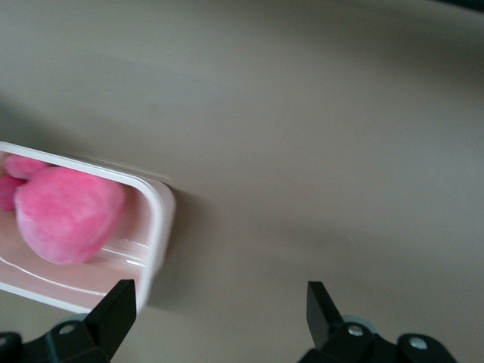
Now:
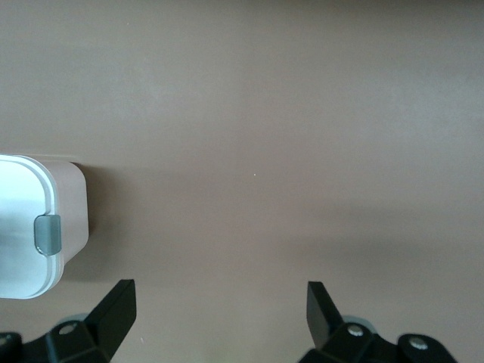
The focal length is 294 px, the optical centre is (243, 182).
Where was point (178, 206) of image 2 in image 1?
[263, 251]
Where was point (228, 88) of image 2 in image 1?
[346, 141]
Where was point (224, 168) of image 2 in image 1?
[322, 222]
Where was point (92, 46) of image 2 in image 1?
[216, 71]
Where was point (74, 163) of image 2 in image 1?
[167, 185]
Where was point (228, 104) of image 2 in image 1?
[342, 158]
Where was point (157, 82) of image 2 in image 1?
[274, 120]
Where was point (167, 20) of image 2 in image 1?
[300, 60]
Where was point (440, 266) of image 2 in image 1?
out of view
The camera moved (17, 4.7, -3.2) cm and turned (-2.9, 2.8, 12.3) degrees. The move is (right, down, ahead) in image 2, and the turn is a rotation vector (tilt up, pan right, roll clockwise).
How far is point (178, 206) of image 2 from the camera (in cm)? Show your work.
In image 1: (263, 251)
Lens distortion: small
With the camera's turn undone = (263, 251) rotated by (2.9, -2.8, -12.3) degrees = (261, 231)
Disparity in x = 261 - 178 = 83 px
Pixels from centre = 261 - 243 = 18 px
Depth = (focal length * move right - pixels from centre * move ahead) / disparity = (294 * 17 - 18 * (-3.2)) / 83 = (4998 - (-57.6)) / 83 = 5055.6 / 83 = 60.9 cm
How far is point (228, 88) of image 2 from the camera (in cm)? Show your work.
In image 1: (346, 141)
Lens distortion: small
With the camera's turn undone = (346, 141) rotated by (2.9, -2.8, -12.3) degrees = (319, 107)
Disparity in x = 319 - 228 = 91 px
Pixels from centre = 319 - 243 = 76 px
Depth = (focal length * move right - pixels from centre * move ahead) / disparity = (294 * 17 - 76 * (-3.2)) / 91 = (4998 - (-243.2)) / 91 = 5241.2 / 91 = 57.6 cm
